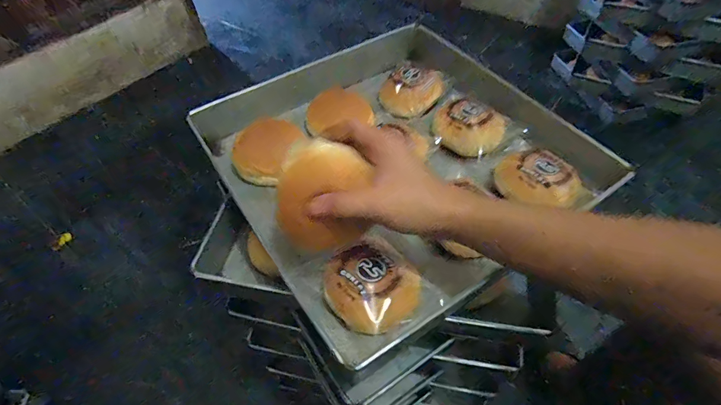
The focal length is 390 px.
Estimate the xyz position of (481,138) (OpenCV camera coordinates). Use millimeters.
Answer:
(163, -86, 527)

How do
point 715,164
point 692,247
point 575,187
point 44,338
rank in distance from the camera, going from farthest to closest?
point 44,338 > point 575,187 > point 715,164 > point 692,247

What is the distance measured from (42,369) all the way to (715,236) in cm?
95.7

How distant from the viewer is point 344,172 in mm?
356

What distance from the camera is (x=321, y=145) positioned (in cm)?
36.1

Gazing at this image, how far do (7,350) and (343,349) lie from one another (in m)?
0.673

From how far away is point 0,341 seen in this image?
69.0cm

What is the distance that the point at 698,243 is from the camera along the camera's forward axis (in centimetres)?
28.7

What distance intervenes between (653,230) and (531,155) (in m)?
0.209

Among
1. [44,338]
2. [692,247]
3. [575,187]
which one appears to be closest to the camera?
[692,247]

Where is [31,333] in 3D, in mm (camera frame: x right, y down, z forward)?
(-588, 235, 699)

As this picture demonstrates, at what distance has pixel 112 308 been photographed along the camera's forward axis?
30.15 inches

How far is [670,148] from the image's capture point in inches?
15.63

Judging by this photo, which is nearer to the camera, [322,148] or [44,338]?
[322,148]

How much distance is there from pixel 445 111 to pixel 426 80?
72 mm

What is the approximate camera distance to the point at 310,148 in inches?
14.30

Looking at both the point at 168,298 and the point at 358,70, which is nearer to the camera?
the point at 358,70

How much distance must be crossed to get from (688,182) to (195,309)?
84.4 cm

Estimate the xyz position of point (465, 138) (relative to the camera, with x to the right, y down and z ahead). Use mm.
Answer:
(143, -88, 533)

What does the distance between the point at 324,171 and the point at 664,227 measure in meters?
0.278

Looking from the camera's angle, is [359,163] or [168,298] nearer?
[359,163]

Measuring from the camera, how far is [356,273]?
0.383m

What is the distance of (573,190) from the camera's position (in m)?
0.469
